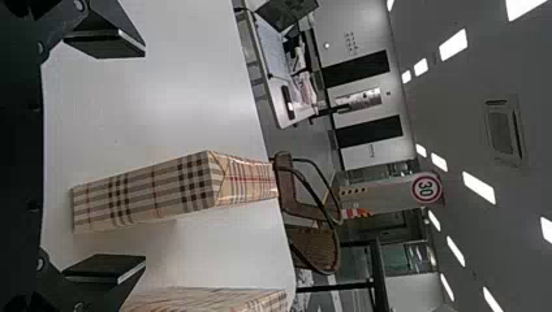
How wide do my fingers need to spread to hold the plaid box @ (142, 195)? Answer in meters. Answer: 0.030
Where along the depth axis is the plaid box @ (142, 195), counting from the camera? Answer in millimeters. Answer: 159
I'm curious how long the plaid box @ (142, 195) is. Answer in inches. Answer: 5.3
